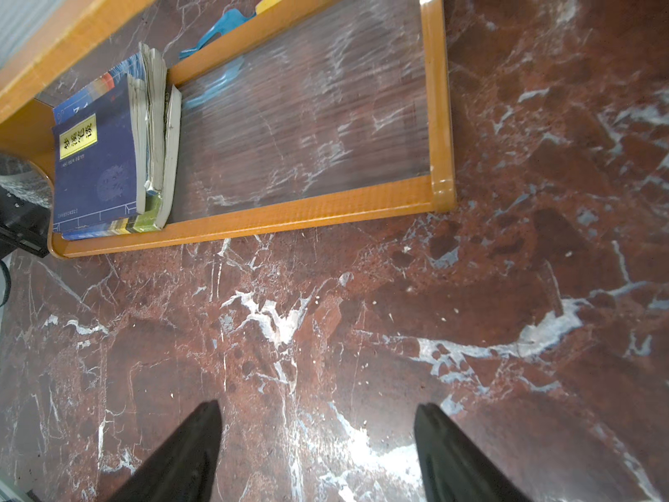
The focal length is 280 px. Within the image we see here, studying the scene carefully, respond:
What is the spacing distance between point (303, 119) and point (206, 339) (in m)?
0.210

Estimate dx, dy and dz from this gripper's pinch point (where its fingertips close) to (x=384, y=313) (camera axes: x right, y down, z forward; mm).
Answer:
(39, -11, 103)

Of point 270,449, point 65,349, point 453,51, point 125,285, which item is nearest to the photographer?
point 453,51

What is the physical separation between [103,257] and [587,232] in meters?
0.493

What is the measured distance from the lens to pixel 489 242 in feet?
0.580

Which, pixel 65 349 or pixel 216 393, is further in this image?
pixel 65 349

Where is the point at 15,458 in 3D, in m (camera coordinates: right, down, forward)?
(-0.503, 0.304, 0.405)

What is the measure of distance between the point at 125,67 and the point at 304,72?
20.4cm

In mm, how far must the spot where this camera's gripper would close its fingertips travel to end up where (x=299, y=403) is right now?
136

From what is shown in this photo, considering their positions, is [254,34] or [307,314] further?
[254,34]

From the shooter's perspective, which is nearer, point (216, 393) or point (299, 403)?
point (299, 403)

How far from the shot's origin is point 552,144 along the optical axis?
0.556 feet

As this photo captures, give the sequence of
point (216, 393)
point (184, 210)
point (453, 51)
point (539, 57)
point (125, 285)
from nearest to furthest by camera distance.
point (539, 57), point (453, 51), point (216, 393), point (184, 210), point (125, 285)

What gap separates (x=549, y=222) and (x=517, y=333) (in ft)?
0.197

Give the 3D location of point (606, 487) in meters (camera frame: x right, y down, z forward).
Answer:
(0.129, 0.106, 0.144)

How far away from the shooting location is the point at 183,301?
0.284 m

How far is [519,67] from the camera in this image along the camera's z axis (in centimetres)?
18.1

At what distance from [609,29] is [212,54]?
0.303 m

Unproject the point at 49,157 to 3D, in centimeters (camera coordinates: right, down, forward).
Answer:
(-37.8, -11.6, 34.7)

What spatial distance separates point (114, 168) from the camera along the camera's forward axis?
0.281m

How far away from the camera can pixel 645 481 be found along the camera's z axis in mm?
139

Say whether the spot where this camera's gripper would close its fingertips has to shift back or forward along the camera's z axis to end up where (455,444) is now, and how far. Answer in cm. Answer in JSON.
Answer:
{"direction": "back", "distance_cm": 2.1}

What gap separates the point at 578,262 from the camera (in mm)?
159

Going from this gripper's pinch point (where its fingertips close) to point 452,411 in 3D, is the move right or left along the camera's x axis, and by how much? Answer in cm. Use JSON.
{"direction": "right", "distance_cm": 7.6}

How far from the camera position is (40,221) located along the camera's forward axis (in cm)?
36.4

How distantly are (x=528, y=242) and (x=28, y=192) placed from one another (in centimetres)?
57.1

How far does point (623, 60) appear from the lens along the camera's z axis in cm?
16.1
